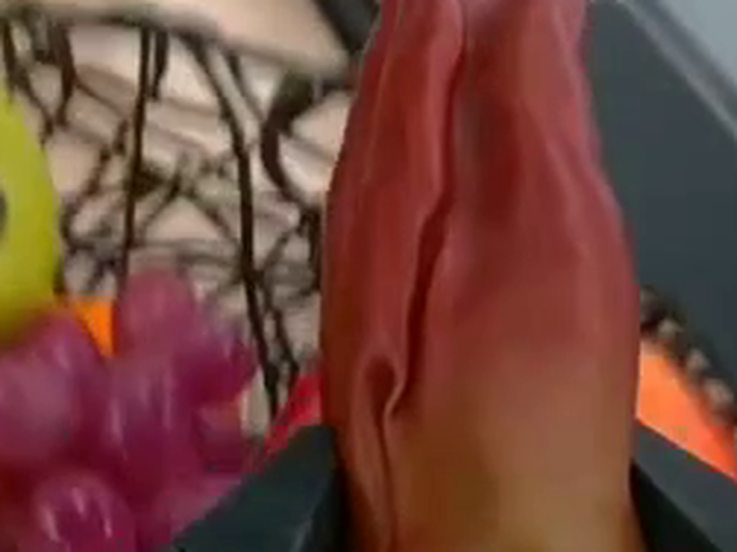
The long red toy pepper @ column 483, row 268 and the spot at column 430, row 124 sit about 16 millimeters from each other.
distance from the spot at column 500, row 145 to the spot at column 380, row 171 is roughly 12 millimeters
The distance from the camera to the long red toy pepper @ column 483, row 268 is 89 millimeters.
In camera coordinates, the spot at column 430, row 124 has a depth of 95 millimeters.
Comparing the spot at column 45, row 521 with the spot at column 400, row 447, the object at greater depth is the spot at column 45, row 521.
From the spot at column 670, row 471 to the spot at column 400, row 447 it is 26 millimeters.
The estimated depth of the spot at column 380, row 171 from the camera is 97 millimeters.
